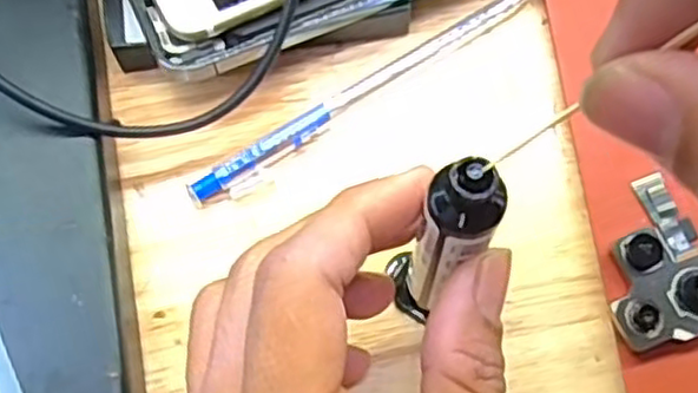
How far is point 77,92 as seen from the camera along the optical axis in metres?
0.251

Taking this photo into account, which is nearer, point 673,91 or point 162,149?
point 673,91

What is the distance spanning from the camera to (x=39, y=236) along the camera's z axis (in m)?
0.233

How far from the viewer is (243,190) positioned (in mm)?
260

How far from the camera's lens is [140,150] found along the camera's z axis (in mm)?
267

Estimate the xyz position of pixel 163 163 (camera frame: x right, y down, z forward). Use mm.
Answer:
(-62, -11, 267)

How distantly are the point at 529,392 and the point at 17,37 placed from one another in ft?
0.646

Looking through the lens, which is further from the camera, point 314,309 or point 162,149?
point 162,149

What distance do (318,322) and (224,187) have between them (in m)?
0.109

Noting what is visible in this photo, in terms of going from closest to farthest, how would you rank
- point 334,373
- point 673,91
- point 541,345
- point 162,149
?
point 673,91
point 334,373
point 541,345
point 162,149

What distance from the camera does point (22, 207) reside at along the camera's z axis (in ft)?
0.777

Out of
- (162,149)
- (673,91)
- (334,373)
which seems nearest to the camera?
(673,91)

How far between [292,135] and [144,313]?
0.074 meters

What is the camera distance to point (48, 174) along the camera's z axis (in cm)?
24.2

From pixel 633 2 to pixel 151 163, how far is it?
185 millimetres

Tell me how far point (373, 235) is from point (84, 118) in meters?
0.116

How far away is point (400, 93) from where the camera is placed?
0.272 meters

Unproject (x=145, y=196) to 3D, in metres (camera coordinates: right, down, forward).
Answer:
(-0.066, 0.000, 0.261)

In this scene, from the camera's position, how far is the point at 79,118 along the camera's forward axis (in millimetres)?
245

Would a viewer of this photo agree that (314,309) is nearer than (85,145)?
Yes

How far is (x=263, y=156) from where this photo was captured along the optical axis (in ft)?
0.854

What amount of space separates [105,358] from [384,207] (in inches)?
3.82

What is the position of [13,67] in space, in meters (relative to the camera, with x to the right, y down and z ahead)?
(-0.105, -0.040, 0.254)
